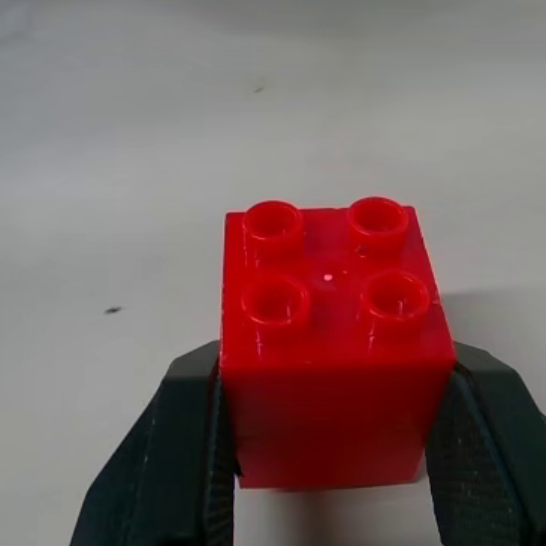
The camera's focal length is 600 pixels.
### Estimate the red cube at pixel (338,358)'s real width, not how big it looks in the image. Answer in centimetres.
About 3.0 cm, judging by the image.

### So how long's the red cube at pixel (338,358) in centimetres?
Roughly 4.4 cm.

